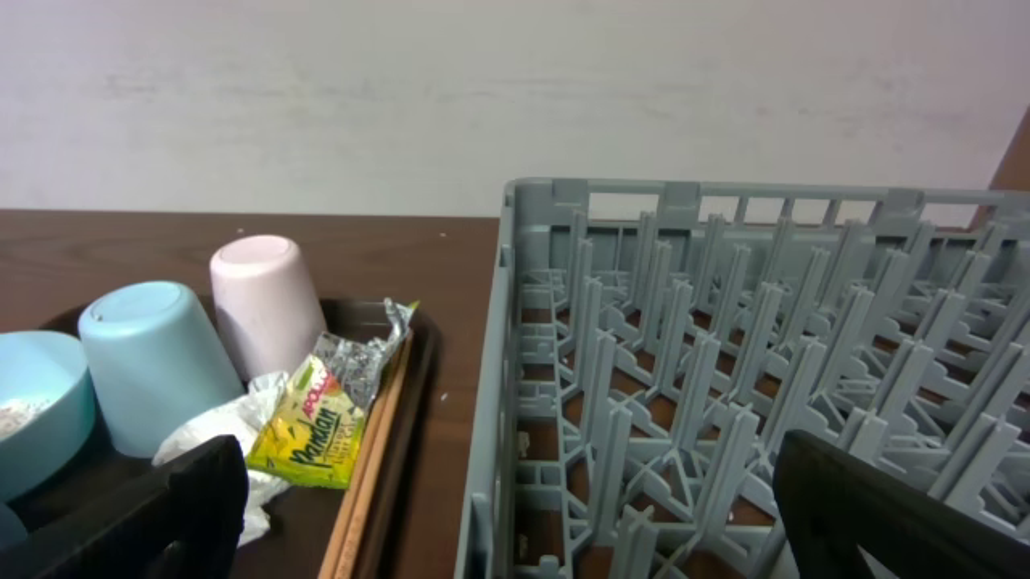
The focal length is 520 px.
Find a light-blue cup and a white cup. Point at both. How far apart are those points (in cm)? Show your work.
Light-blue cup: pixel (163, 372), depth ≈ 28.4 cm
White cup: pixel (263, 288), depth ≈ 32.9 cm
Gap across the image ≈ 5.7 cm
Depth gap = 32.9 − 28.4 = 4.5 cm
Distance = √(gap across the image² + depth gap²) = √(5.7² + 4.5²) = 7.3 cm
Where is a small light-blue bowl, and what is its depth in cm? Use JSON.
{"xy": [44, 375], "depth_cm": 33.5}
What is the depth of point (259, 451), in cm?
28.2
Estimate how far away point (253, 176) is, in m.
0.59
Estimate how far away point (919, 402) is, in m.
0.34
